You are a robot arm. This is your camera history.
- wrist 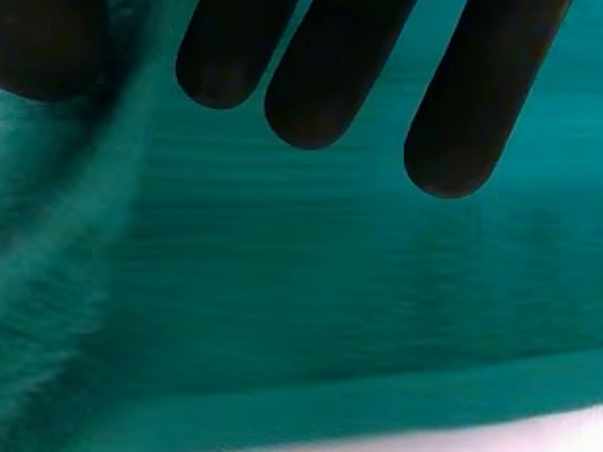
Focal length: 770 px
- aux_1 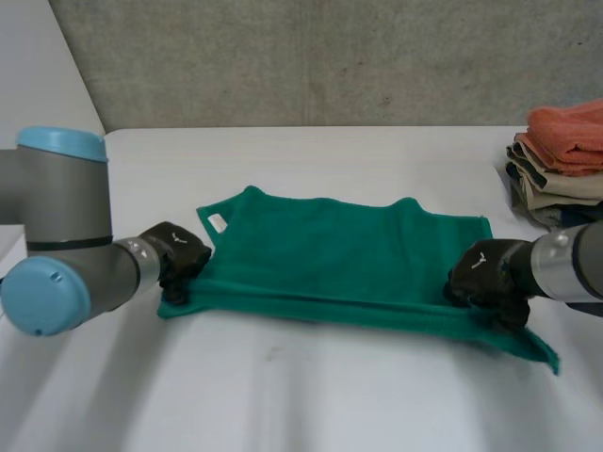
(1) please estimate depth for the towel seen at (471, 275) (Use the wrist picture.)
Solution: Close to 24.7 cm.
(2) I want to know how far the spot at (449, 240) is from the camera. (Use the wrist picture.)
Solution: Estimated at 24.7 cm.
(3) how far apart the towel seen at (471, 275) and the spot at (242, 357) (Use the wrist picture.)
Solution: About 7.6 cm apart.
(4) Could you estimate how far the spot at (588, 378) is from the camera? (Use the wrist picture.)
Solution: Close to 25.5 cm.
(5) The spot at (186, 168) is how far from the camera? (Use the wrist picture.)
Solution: Around 23.0 cm.
